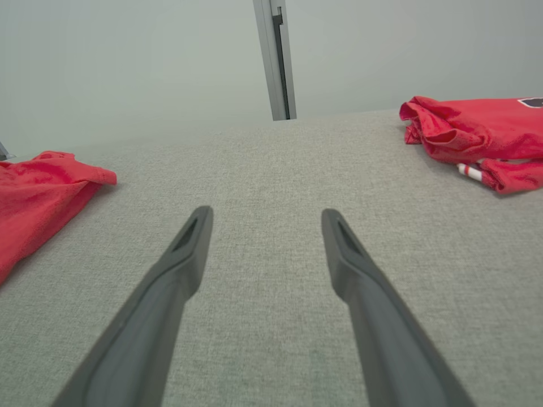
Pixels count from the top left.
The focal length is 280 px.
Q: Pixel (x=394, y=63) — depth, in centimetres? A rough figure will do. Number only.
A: 63
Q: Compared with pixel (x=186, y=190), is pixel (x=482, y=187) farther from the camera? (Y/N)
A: N
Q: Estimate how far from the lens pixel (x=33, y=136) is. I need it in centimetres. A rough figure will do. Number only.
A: 92
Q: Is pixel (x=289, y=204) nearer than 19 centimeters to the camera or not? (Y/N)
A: N
